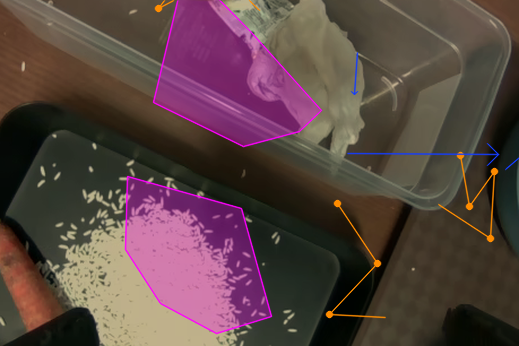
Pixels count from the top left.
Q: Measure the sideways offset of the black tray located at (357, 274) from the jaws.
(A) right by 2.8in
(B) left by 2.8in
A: (A)
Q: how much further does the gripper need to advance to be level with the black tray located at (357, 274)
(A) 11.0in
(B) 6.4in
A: (B)
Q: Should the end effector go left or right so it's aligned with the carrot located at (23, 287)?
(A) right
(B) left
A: (B)
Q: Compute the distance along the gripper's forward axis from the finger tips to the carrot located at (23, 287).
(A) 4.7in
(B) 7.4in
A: (A)
